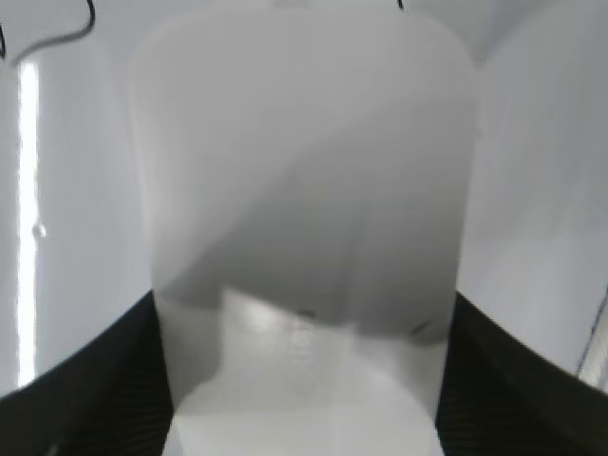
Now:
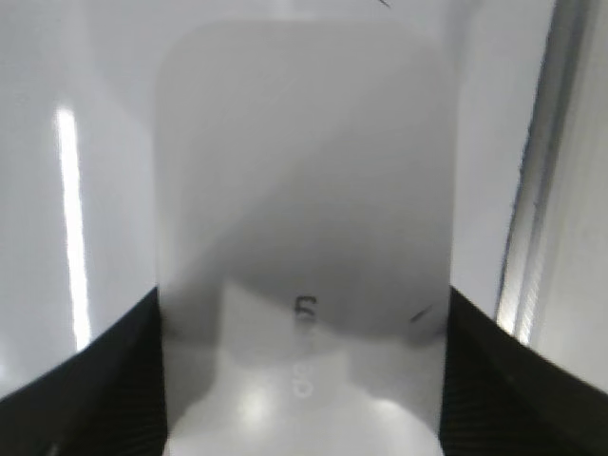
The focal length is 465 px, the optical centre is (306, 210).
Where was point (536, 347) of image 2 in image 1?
out of view
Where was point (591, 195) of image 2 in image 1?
out of view
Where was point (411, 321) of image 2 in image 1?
moved
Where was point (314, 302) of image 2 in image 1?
moved
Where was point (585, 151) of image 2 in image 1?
out of view
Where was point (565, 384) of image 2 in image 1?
on the gripper
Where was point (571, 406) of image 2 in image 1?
on the gripper
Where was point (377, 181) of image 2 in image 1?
out of view
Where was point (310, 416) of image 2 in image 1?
out of view
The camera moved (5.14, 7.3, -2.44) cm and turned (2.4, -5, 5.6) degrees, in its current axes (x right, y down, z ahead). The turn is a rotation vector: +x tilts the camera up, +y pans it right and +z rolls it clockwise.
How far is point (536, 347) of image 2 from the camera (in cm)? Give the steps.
Same point in image 1: out of view, so can't triangulate
Estimated depth ~ 24.8 cm
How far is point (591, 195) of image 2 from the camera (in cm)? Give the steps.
Same point in image 1: out of view, so can't triangulate
Estimated depth ~ 22.4 cm
